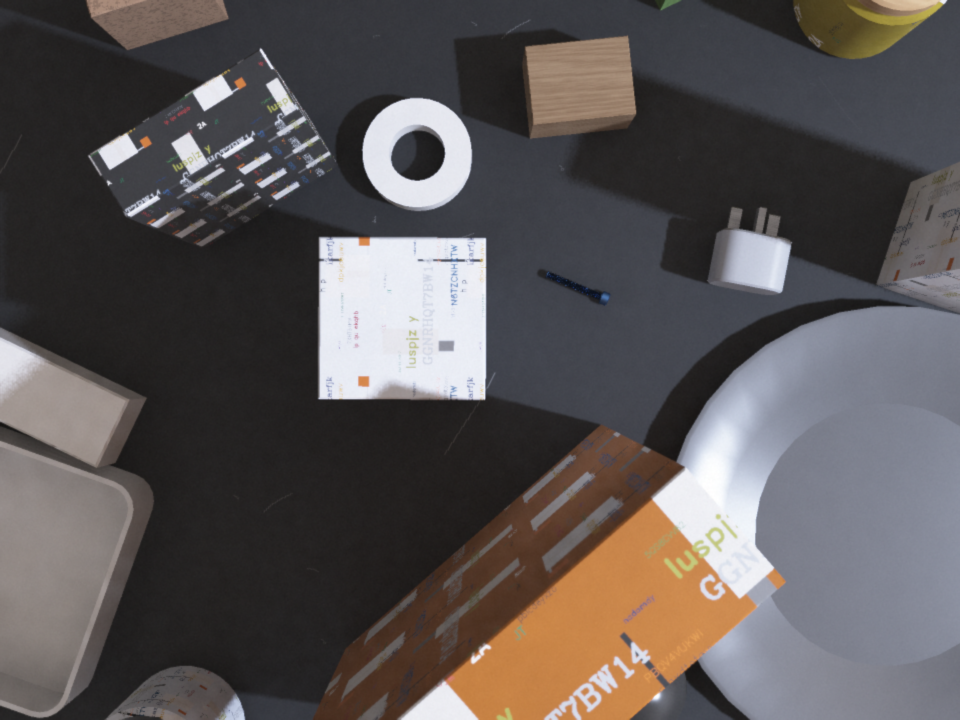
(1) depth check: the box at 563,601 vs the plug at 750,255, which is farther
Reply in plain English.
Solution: The plug lies farther out.
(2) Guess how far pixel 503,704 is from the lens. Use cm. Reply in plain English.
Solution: 44.5 cm, roughly.
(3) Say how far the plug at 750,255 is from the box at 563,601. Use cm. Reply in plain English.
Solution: 32.9 cm or so.
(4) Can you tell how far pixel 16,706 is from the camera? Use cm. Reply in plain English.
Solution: It's 71.0 cm away.
